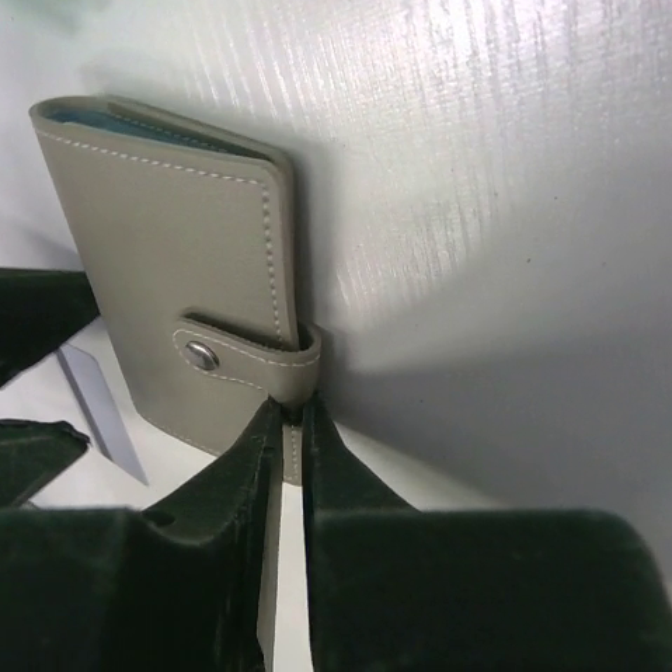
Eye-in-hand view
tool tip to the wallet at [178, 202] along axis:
0.8 in
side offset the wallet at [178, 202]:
left: 1.0 in
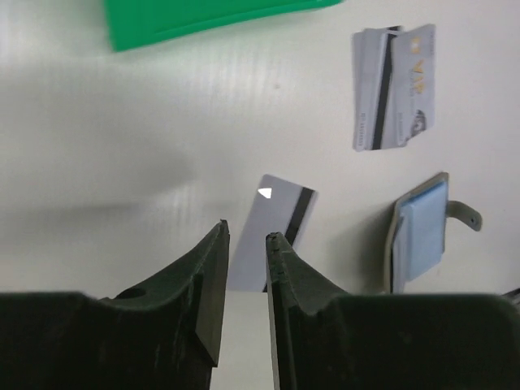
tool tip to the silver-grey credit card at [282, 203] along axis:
2.4 in
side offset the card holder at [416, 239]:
right: 6.4 in
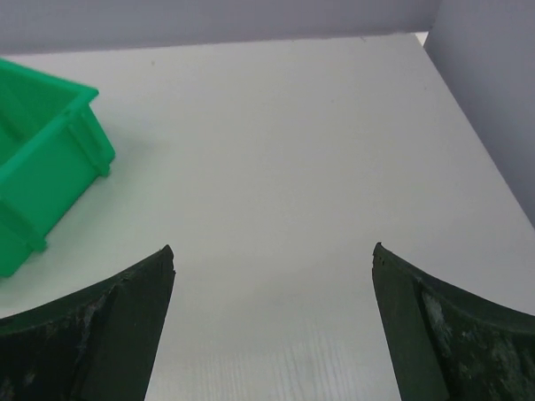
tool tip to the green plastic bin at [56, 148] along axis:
5.4 in
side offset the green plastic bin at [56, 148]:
left: 7.0 in
